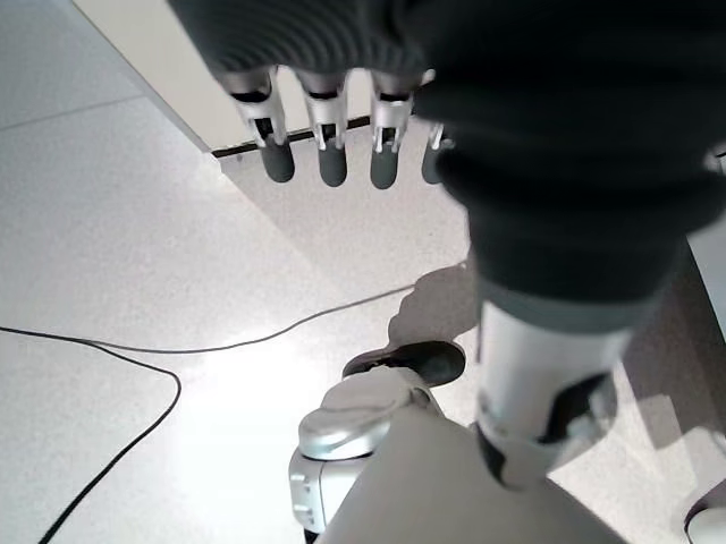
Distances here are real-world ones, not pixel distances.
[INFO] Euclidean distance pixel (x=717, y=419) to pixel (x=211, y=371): 30.5 in.
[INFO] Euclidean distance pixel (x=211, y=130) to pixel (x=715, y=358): 33.8 in.
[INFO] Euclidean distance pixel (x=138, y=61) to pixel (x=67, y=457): 23.3 in.
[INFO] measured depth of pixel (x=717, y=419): 20.4 in.
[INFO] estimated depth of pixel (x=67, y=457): 22.0 in.
